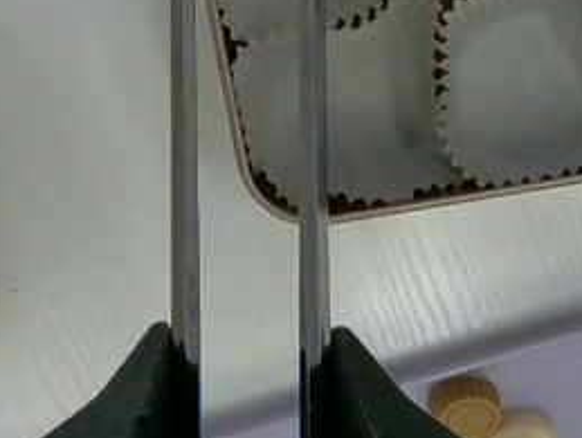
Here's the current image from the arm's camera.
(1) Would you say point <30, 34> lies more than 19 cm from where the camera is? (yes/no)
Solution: yes
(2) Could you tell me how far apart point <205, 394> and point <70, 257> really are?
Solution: 7.0 cm
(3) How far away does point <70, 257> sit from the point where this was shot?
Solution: 31.7 cm
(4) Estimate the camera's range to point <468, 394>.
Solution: 30.3 cm
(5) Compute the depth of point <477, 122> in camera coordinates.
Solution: 29.4 cm
